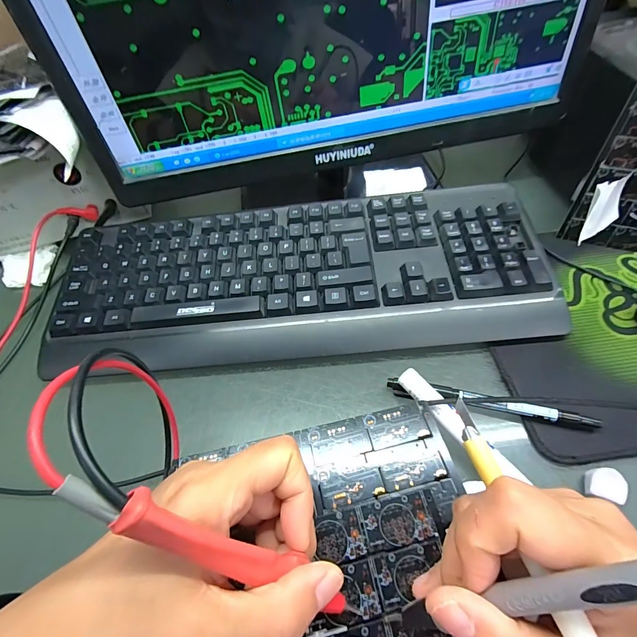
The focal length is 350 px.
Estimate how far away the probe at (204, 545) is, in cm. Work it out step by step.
Opposite edges: (57, 489), (355, 612)
True size ≈ 12.5 cm
Size in the image = √((355 - 57)² + (612 - 489)²) = 322 px
Distance = focal length × true size / size in the image = 350 × 12.5 / 322 = 13.6 cm
